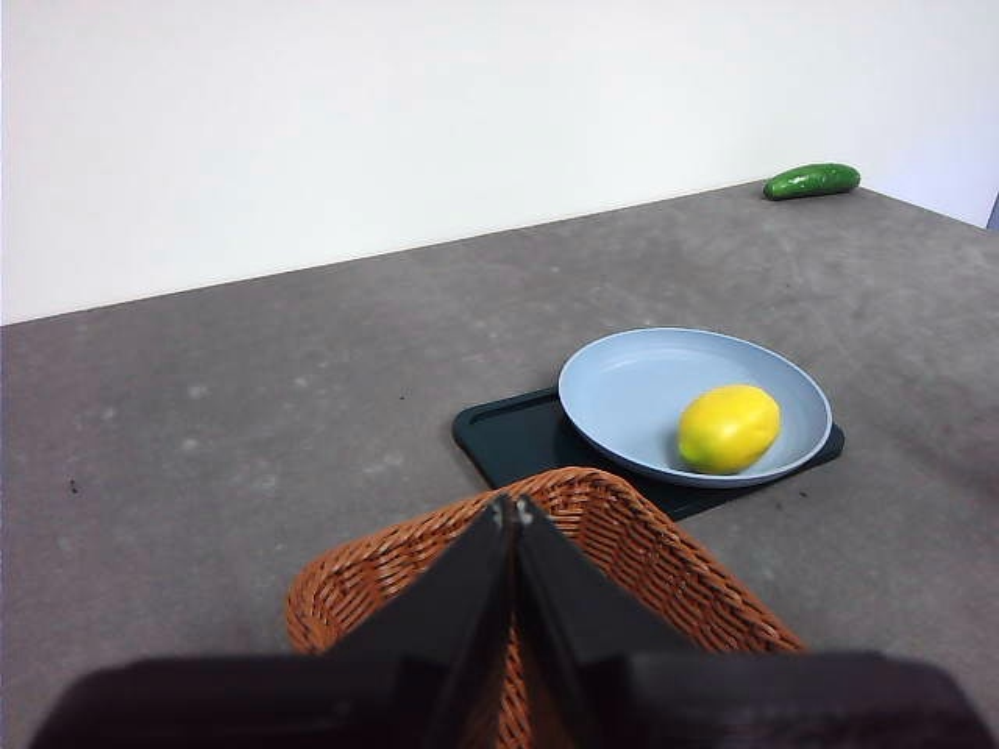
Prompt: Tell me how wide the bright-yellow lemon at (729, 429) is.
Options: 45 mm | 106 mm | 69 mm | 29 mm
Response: 69 mm

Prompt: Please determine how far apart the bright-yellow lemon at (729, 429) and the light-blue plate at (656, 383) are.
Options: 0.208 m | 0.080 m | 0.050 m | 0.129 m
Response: 0.129 m

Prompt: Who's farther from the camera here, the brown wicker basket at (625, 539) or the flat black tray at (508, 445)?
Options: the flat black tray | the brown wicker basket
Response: the flat black tray

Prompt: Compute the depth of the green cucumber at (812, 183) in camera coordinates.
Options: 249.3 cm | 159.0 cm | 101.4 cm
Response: 101.4 cm

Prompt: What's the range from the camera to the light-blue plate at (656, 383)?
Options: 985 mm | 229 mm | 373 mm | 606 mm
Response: 606 mm

